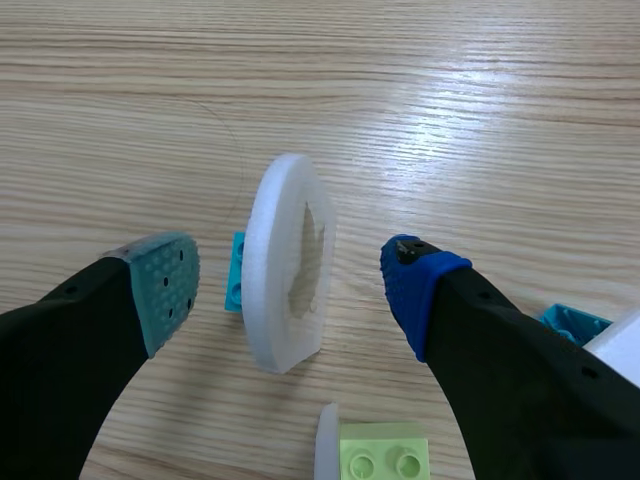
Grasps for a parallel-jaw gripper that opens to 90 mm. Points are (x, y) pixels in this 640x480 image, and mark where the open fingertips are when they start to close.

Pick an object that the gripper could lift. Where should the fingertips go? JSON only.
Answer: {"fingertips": [[234, 259], [333, 269]]}

